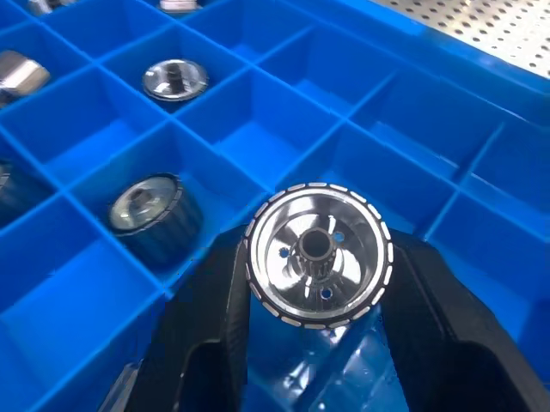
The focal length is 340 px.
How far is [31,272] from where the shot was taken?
0.130 metres

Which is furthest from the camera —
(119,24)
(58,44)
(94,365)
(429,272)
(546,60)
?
(546,60)

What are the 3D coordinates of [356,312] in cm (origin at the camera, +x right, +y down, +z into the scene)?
(1.9, 2.5, 8.1)

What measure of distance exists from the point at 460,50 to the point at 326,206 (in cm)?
11.4

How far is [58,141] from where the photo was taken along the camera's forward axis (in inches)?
6.68

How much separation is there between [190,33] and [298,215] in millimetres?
141

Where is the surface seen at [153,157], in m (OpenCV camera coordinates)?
(-0.055, -0.023, 0.151)

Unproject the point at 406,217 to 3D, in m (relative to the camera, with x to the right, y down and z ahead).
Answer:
(0.062, 0.004, 0.160)

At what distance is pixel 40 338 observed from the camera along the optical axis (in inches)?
4.99

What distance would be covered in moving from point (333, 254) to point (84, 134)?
157 millimetres

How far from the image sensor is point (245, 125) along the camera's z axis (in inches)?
7.49

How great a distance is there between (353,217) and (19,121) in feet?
0.506

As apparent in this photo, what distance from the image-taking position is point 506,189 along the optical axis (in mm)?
168

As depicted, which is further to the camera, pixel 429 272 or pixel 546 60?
pixel 546 60

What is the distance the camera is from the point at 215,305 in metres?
0.069

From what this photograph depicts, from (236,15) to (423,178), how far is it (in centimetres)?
15.8

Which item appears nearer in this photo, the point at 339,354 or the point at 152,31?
the point at 339,354

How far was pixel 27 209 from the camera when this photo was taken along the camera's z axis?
0.441 ft

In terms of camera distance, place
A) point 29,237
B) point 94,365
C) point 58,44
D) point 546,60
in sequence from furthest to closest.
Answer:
point 546,60 → point 58,44 → point 29,237 → point 94,365

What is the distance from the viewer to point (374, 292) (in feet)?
0.270

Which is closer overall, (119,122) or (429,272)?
(429,272)

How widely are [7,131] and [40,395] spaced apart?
0.110 metres

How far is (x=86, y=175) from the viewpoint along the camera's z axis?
0.128 metres
